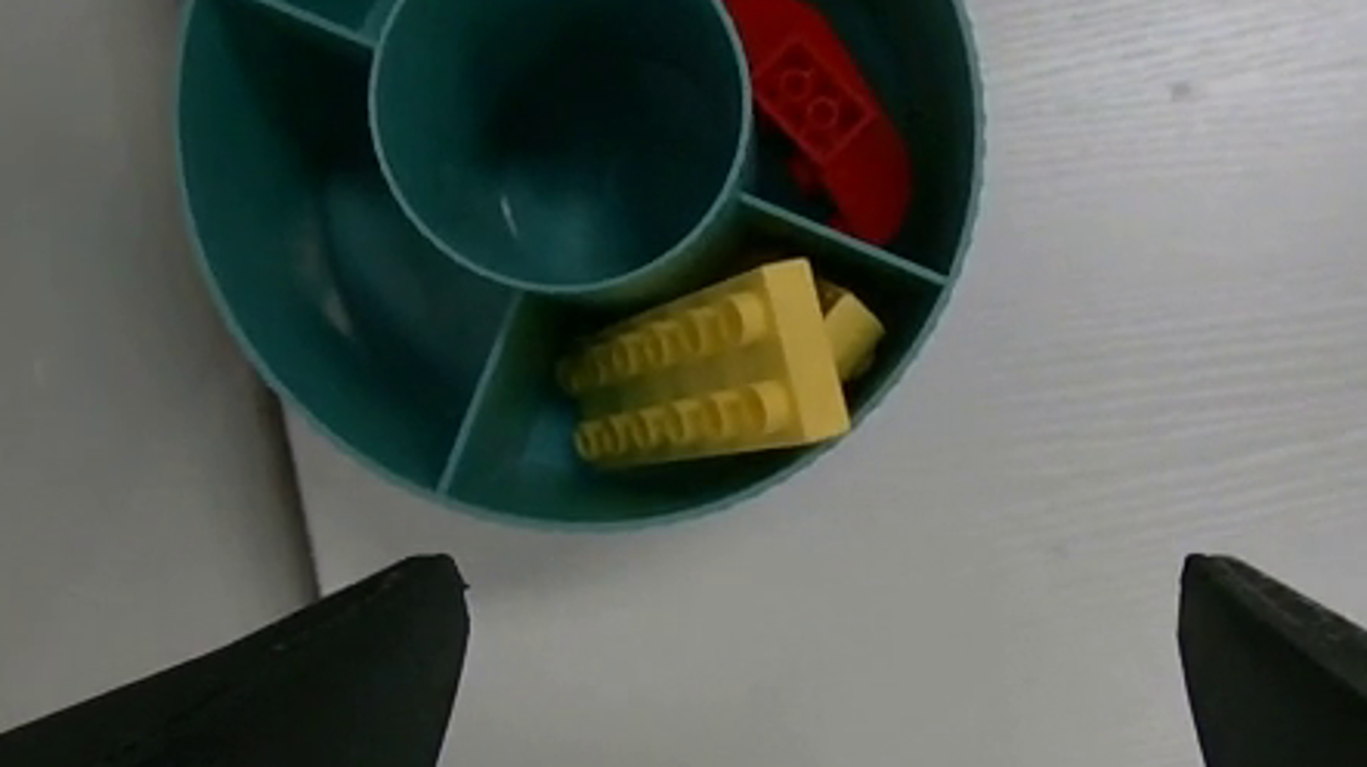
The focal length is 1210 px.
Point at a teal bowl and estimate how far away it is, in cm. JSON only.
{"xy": [468, 128], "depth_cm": 26.5}
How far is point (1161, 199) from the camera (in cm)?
32.7
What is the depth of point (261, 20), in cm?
23.0
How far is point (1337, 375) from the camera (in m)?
0.335
